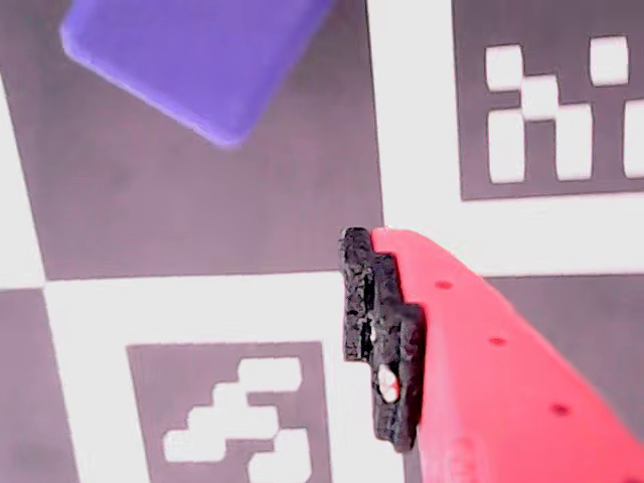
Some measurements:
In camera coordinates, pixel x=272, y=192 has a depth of 8.8 inches.
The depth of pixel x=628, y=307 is 8.9 inches.
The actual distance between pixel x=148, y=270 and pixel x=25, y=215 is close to 2.0 inches.
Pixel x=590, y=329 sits 9.1 inches from the camera.
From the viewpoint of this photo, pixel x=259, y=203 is 8.8 inches away.
